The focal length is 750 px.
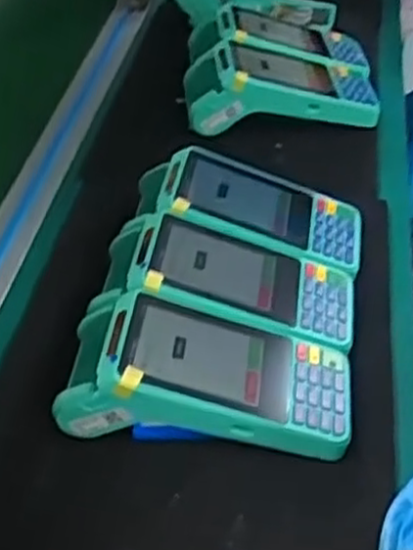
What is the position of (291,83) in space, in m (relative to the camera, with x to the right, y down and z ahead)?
(0.072, -0.163, 0.650)

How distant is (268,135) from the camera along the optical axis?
2.152ft

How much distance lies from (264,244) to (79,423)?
0.587ft

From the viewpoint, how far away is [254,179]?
0.555m

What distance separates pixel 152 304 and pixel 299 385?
0.100 metres

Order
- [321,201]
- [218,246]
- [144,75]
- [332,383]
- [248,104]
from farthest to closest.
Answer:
[144,75] > [248,104] > [321,201] > [218,246] > [332,383]

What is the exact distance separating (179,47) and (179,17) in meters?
0.045

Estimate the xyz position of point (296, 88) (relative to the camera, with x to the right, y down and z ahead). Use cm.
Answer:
(7.7, -15.8, 64.9)

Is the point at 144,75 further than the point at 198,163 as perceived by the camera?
Yes

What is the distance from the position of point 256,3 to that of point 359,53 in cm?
12.9

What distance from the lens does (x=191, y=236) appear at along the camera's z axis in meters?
0.498

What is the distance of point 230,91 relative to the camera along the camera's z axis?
2.096 ft

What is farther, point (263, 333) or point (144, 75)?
point (144, 75)

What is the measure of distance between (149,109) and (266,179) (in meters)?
0.197

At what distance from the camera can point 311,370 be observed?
44.8 cm

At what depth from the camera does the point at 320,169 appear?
2.180 ft

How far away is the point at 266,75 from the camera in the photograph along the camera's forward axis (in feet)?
2.130

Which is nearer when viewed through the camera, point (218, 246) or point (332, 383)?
point (332, 383)

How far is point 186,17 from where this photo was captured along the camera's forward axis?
76.3 cm

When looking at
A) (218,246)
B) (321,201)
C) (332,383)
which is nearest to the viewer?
(332,383)

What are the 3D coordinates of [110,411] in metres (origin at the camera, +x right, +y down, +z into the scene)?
(-0.054, 0.077, 0.420)

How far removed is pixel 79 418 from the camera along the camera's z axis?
42.8 centimetres

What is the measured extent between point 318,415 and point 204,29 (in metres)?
0.427
